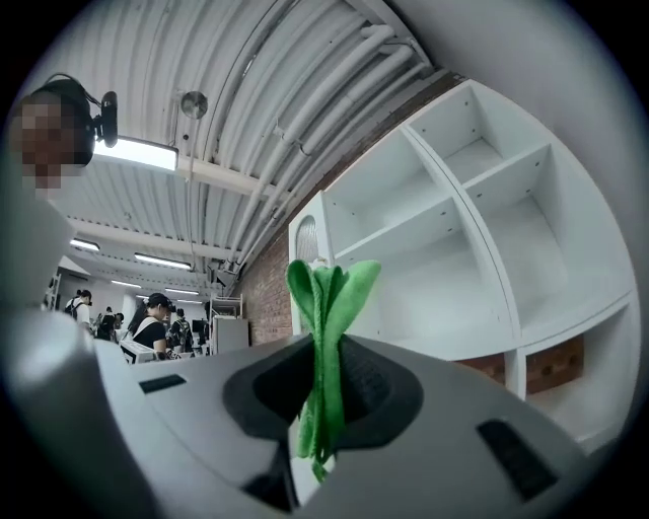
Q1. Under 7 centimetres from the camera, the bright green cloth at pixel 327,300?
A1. No.

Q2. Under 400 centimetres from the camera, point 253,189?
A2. Yes.

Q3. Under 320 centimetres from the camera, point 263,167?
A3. Yes.

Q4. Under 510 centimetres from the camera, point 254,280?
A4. Yes.

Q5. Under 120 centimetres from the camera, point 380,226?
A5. Yes.

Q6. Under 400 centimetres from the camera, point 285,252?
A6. Yes.

